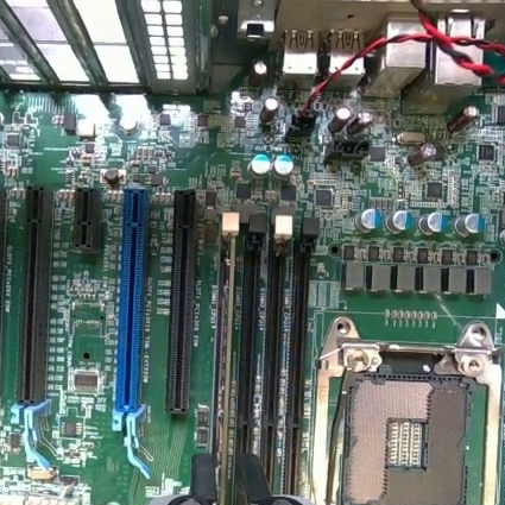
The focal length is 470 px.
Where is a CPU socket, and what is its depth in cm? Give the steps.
Pixel: (403, 435)
Endpoints: (345, 442), (466, 447)
Size in pixels = √((466 - 345)² + (447 - 442)²) = 121 px
True size ≈ 5.0 cm
Depth = focal length · true size / size in pixels = 470 · 5.0 / 121 = 19.4 cm
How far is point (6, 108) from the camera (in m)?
0.20
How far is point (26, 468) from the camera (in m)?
0.20
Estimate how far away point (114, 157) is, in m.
0.20
